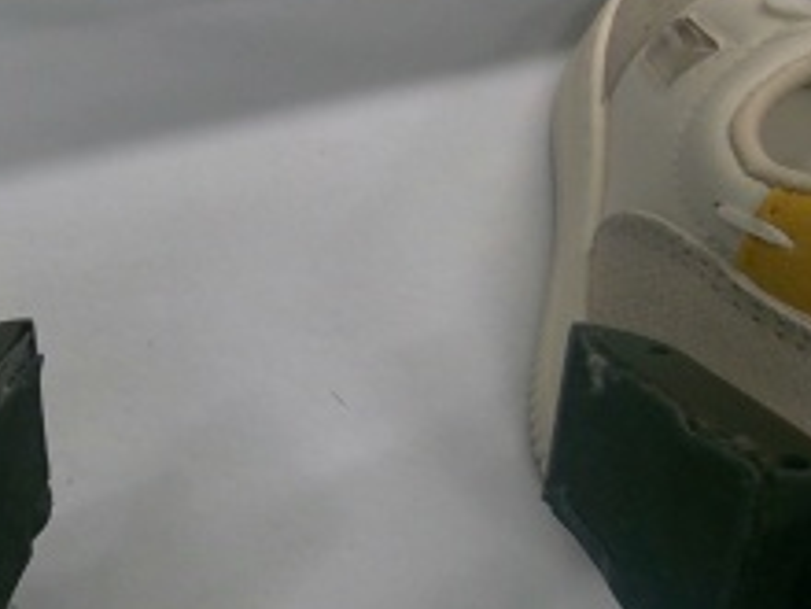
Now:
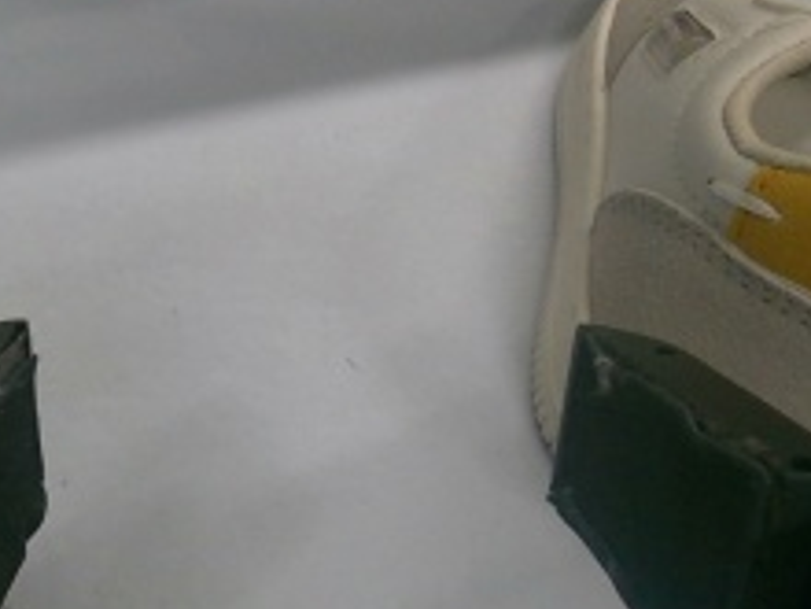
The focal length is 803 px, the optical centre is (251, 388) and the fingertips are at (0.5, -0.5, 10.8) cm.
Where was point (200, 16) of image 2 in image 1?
[181, 32]
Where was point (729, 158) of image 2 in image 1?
[737, 180]
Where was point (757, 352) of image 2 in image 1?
[771, 389]
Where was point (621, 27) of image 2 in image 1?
[619, 36]
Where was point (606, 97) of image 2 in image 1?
[605, 111]
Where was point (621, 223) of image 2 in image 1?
[621, 247]
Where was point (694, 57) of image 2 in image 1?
[697, 68]
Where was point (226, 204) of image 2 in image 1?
[208, 227]
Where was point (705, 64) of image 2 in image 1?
[709, 76]
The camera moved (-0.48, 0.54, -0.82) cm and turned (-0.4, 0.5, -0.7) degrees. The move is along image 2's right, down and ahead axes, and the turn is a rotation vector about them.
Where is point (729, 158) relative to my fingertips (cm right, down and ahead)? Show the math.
In image 1: (737, 180)
Lens distortion: small
With the camera's turn undone = (737, 180) rotated by (0.4, -0.5, 0.7) degrees = (731, 181)
Shift in y = 181 - 158 = 23 px
Pixels from centre = 181 - 388 = -207 px
Depth = (focal length * move down - pixels from centre * move ahead) / shift = (803 * 0.54 - (-207) * (-0.82)) / 23 = (433.62 - 169.74) / 23 = 263.88 / 23 = 11.5 cm
Right of the camera = (x - centre x) * depth / focal length = (729 - 251) * 11.5 / 803 = 6.8 cm
Down from the camera = (y - centre y) * depth / focal length = (158 - 388) * 11.5 / 803 = -3.3 cm
From the fingertips = (right, down, depth) - fingertips = (6.8, -3.3, 11.5) - (0.5, -0.5, 10.8) = (6.3, -2.8, 0.7) cm
Would the fingertips close on that exact spot? no
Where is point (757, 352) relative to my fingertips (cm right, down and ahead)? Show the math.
In image 1: (771, 389)
Lens distortion: small
With the camera's turn undone = (771, 389) rotated by (0.4, -0.5, 0.7) degrees = (761, 390)
Shift in y = 390 - 352 = 38 px
Pixels from centre = 390 - 388 = 2 px
Depth = (focal length * move down - pixels from centre * move ahead) / shift = (803 * 0.54 - 2 * (-0.82)) / 38 = (433.62 - (-1.64)) / 38 = 435.26 / 38 = 11.5 cm
Right of the camera = (x - centre x) * depth / focal length = (757 - 251) * 11.5 / 803 = 7.2 cm
Down from the camera = (y - centre y) * depth / focal length = (352 - 388) * 11.5 / 803 = -0.5 cm
From the fingertips = (right, down, depth) - fingertips = (7.2, -0.5, 11.5) - (0.5, -0.5, 10.8) = (6.7, 0.0, 0.7) cm
Would the fingertips close on that exact spot? no
